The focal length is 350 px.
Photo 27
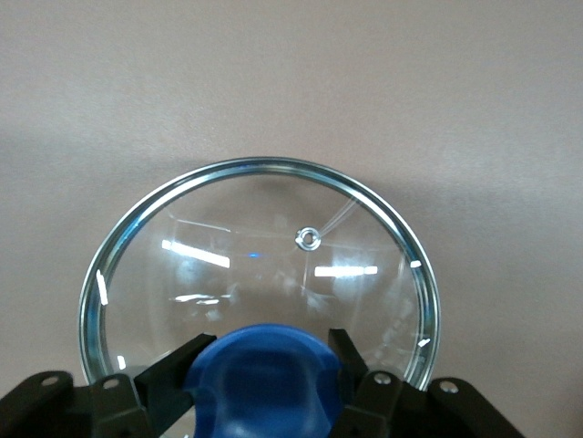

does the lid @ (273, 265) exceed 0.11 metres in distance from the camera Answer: yep
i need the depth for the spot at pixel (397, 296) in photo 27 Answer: 0.228 metres
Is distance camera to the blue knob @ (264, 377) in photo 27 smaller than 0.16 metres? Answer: yep
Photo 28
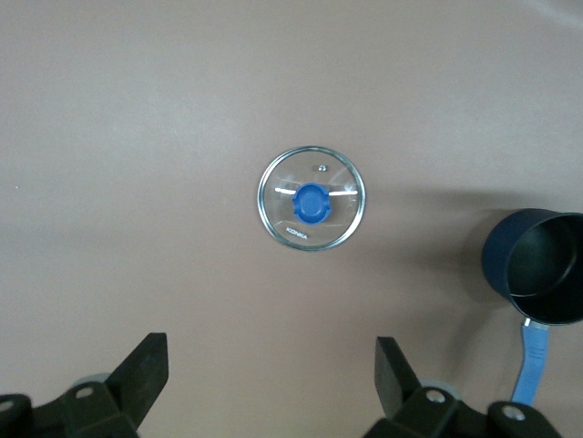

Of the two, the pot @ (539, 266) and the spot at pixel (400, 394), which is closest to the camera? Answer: the spot at pixel (400, 394)
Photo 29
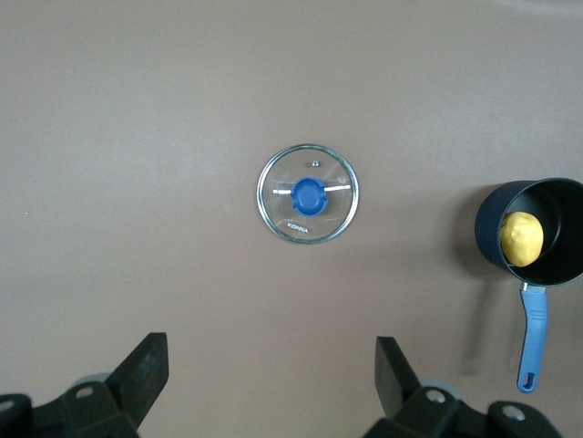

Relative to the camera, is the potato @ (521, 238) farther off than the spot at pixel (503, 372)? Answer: nope
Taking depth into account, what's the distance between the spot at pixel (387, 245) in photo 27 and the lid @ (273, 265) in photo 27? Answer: 0.073 metres
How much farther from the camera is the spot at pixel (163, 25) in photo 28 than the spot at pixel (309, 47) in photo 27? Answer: 0.320 metres
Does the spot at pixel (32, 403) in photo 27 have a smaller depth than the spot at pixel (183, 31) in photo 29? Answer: yep
